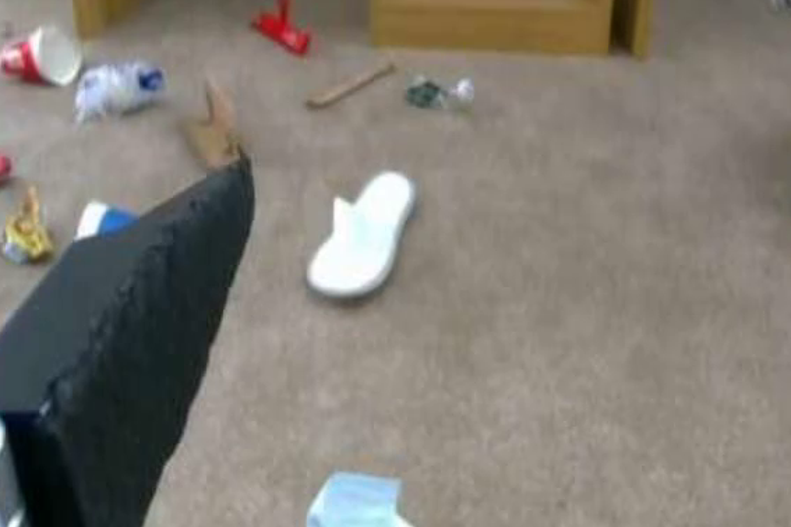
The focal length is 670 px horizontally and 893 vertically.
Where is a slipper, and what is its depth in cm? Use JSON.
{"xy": [350, 265], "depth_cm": 91.5}
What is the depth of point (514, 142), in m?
1.291
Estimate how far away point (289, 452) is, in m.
0.712
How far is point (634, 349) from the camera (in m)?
0.868
